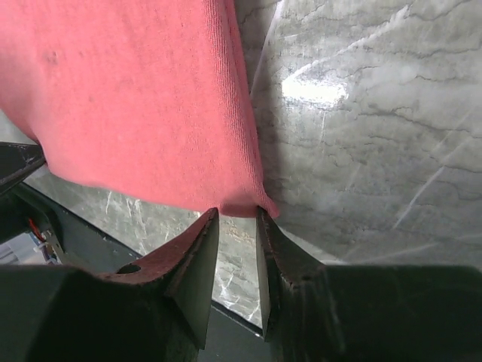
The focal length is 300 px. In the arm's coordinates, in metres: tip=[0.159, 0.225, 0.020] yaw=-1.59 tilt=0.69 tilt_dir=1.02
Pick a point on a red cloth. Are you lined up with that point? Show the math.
Red cloth: pixel (128, 88)
Going straight down, the gripper lands at: (238, 214)
Error right in the image ≈ -0.067 m
Error up in the image ≈ 0.055 m
Image right, in the arm's axes = (cos(yaw), sin(yaw)) = (cos(-1.59), sin(-1.59)) = (-0.019, -1.000)
Image up, in the arm's axes = (-sin(yaw), cos(yaw)) = (1.000, -0.019)
Move = error right × image right + error up × image up = -0.067 × (-0.019, -1.000) + 0.055 × (1.000, -0.019) = (0.056, 0.066) m
New position = tip + move = (0.159, 0.225) + (0.056, 0.066) = (0.215, 0.291) m
Length of the move = √(0.056² + 0.066²) = 0.087 m
Lined up (within 0.02 m)? 0.087 ≥ 0.02, so no
